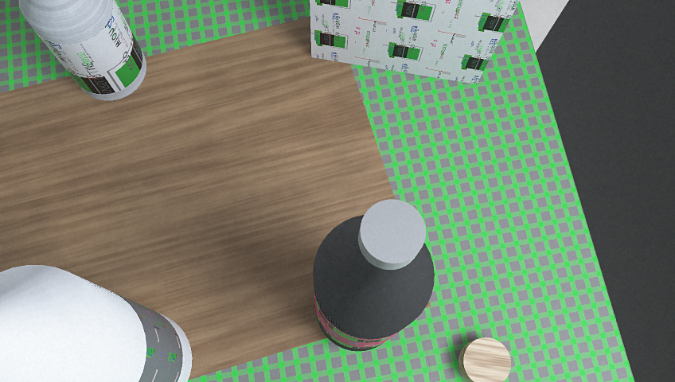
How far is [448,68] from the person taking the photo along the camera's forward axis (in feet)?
2.071

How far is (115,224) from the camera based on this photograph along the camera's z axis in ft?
1.978

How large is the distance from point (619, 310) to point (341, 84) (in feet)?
1.818

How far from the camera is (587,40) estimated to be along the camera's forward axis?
885 mm

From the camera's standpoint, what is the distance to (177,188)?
61.4 cm

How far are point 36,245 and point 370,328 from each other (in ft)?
1.181

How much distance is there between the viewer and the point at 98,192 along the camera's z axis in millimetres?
611

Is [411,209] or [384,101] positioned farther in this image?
[384,101]

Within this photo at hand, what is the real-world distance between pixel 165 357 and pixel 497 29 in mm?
375

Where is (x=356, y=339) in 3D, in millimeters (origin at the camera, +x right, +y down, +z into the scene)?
(13, 101, 445)

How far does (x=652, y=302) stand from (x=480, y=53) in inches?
17.66

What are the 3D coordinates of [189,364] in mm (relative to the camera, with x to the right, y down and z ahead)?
(-126, 147, 557)

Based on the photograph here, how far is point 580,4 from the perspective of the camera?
885mm

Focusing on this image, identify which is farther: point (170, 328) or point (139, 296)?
point (139, 296)

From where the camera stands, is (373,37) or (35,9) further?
(373,37)

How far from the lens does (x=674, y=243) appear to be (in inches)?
29.95

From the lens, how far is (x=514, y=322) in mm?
586

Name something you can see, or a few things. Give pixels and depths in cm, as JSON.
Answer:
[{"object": "bottle", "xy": [372, 276], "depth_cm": 33.5}, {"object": "cylinder", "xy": [485, 360], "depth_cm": 55.5}]
